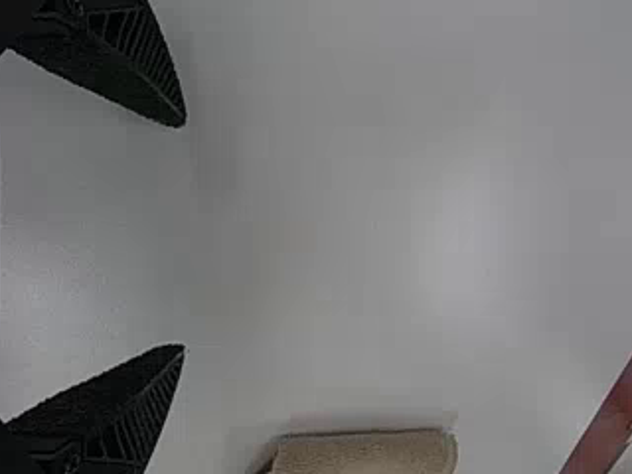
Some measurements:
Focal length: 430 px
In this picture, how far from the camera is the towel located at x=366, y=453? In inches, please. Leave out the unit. 12.8
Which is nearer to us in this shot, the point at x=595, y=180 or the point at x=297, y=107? point at x=297, y=107
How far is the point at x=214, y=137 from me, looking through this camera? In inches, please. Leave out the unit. 7.5
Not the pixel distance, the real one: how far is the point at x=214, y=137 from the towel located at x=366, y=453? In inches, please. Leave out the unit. 10.4
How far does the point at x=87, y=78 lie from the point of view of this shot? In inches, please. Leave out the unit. 5.7
